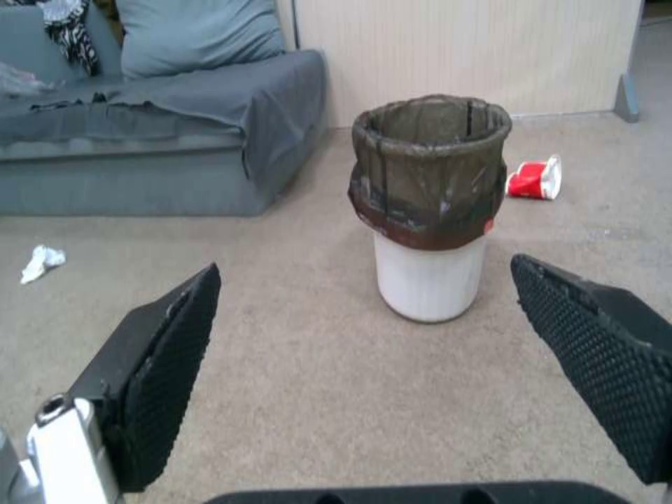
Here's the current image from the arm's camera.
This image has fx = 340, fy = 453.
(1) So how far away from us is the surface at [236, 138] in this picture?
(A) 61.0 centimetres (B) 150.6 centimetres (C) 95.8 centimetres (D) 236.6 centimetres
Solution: (C)
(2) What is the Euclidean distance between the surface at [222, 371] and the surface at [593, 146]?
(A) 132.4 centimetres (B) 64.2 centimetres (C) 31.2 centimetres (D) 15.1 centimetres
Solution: (A)
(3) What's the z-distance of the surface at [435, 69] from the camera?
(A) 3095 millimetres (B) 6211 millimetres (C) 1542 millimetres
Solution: (C)
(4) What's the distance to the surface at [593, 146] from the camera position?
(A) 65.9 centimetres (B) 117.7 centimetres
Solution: (B)
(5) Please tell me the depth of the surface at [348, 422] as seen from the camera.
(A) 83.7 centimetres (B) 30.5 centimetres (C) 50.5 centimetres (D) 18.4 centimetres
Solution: (C)
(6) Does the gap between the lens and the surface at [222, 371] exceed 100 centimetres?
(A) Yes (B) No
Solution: (B)
